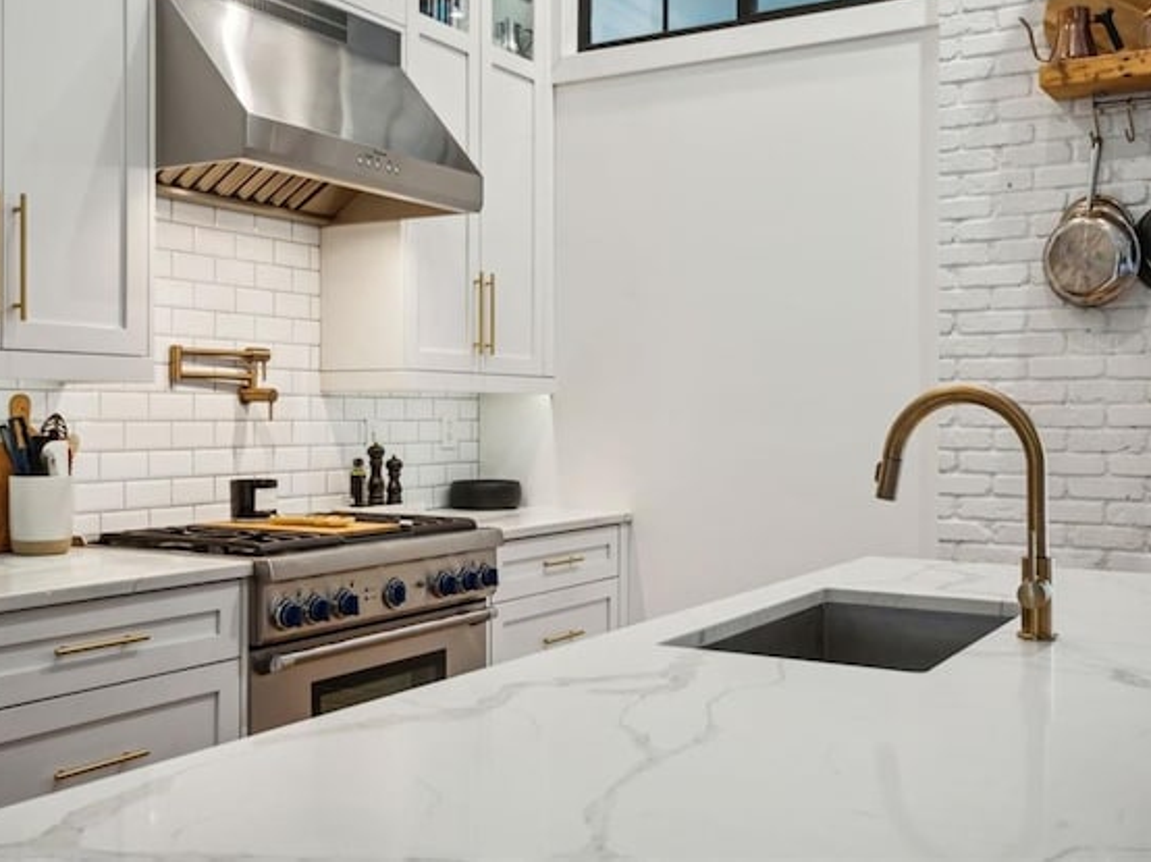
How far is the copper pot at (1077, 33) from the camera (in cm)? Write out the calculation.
Endpoints: (1028, 45), (1118, 28)
Physical size ≈ 26.8 cm
Apparent size = √((1118 - 1028)² + (45 - 28)²) = 92 px
Focal length ≈ 1280 px
Distance = focal length · physical size / apparent size = 1280 · 26.8 / 92 = 372.9 cm
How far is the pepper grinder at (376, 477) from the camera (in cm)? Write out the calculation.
Endpoints: (375, 442), (376, 505)
Physical size ≈ 21.7 cm
Apparent size = √((376 - 375)² + (505 - 442)²) = 63 px
Distance = focal length · physical size / apparent size = 1280 · 21.7 / 63 = 440.9 cm
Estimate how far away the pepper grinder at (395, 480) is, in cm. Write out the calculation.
Endpoints: (394, 455), (394, 504)
Physical size ≈ 17.4 cm
Apparent size = 504 - 455 = 49 px
Distance = focal length · physical size / apparent size = 1280 · 17.4 / 49 = 454.5 cm
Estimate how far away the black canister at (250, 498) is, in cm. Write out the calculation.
Endpoints: (229, 488), (277, 488)
Physical size ≈ 14.3 cm
Apparent size = 277 - 229 = 48 px
Distance = focal length · physical size / apparent size = 1280 · 14.3 / 48 = 381.3 cm
